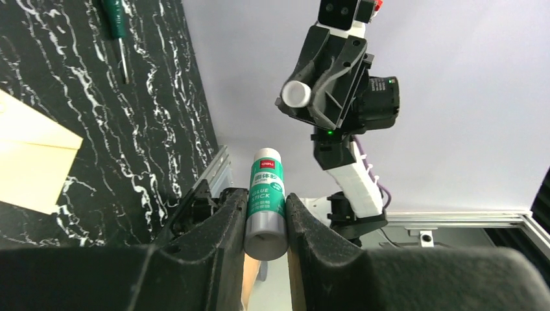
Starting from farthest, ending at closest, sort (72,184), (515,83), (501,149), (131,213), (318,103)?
(501,149), (515,83), (131,213), (72,184), (318,103)

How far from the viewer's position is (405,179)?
865mm

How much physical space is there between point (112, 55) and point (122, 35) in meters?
0.038

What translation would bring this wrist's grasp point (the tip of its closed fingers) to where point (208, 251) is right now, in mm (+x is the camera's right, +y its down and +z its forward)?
(-12, 5, -82)

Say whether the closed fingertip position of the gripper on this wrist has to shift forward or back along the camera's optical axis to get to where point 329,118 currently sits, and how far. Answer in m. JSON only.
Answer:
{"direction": "forward", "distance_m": 0.146}

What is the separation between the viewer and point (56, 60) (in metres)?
0.368

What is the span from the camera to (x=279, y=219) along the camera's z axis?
124mm

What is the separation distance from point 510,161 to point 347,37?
0.778 meters

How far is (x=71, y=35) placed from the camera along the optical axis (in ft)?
1.286

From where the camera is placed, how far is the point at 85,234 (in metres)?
0.396

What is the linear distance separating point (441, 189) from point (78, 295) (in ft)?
3.297

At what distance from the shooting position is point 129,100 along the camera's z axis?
0.501 m

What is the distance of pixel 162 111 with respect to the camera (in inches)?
23.60

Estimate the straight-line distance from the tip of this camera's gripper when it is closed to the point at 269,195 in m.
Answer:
0.013

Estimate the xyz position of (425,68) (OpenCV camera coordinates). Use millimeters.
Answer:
(387, -223, 689)

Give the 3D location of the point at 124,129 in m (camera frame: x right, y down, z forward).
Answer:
(-0.252, -0.050, 0.485)

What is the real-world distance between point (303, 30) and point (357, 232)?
1.676ft

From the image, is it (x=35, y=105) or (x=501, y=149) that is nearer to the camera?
(x=35, y=105)

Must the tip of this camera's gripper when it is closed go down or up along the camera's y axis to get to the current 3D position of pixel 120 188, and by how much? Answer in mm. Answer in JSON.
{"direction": "down", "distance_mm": 33}

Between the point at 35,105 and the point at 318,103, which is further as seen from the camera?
the point at 35,105

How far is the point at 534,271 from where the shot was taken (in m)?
0.032

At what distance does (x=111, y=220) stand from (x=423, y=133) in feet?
2.555

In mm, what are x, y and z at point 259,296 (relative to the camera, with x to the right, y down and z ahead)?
(-104, 1337, 2696)

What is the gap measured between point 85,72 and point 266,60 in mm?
466

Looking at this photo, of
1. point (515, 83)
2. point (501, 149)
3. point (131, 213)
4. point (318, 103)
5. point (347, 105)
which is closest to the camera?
point (318, 103)

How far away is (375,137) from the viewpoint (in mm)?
810

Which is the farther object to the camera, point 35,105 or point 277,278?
point 277,278
